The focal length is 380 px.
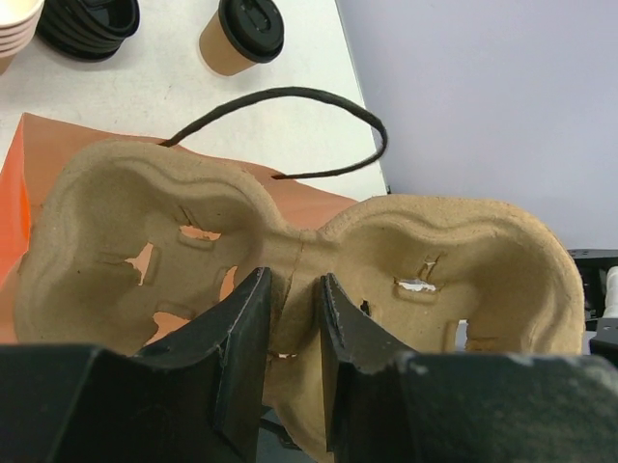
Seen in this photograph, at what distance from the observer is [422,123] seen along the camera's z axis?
72.5 cm

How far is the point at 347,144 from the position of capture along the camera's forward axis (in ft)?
2.253

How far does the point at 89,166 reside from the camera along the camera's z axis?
0.146 meters

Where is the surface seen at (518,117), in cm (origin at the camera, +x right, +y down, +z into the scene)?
(34.3, -19.3, 61.0)

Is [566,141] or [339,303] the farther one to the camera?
[566,141]

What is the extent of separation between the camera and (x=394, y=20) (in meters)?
0.695

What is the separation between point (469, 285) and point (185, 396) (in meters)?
0.138

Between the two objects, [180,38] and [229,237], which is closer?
[229,237]

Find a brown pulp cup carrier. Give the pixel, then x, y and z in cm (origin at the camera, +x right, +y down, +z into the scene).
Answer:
(425,260), at (4.6, 1.0, 14.9)

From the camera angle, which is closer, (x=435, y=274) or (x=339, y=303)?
(x=339, y=303)

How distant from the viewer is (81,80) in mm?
404

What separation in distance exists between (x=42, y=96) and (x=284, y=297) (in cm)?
38.4

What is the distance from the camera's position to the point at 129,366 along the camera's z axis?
4.0 cm

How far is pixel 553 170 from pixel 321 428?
24.67 inches

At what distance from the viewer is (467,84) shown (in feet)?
2.116

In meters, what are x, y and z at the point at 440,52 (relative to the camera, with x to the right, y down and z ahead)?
(0.234, -0.321, 0.658)

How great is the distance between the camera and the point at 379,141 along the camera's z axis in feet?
2.520

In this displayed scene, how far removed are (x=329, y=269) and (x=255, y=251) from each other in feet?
0.108
